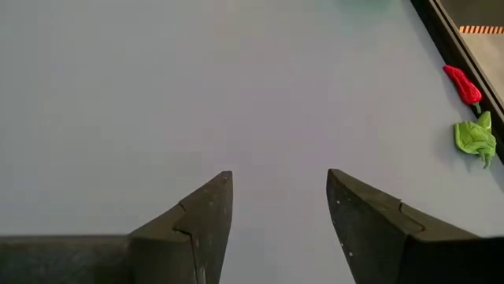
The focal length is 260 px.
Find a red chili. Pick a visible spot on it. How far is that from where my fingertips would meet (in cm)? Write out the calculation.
Where the fingertips would meet: at (276, 184), depth ~ 10.9 cm
Red chili: at (469, 94), depth ~ 27.7 cm
Forward = object depth - fingertip depth = 27.7 - 10.9 = 16.8 cm
Right of the fingertips ~ 22.9 cm
Down from the fingertips ~ -7.0 cm
Straight-line distance = sqrt(forward**2 + right**2 + down**2) = sqrt(16.8**2 + 22.9**2 + (-7.0)**2) = 29.3 cm
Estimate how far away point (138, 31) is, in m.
0.207
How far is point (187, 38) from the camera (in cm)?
21.7
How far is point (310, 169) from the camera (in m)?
0.198
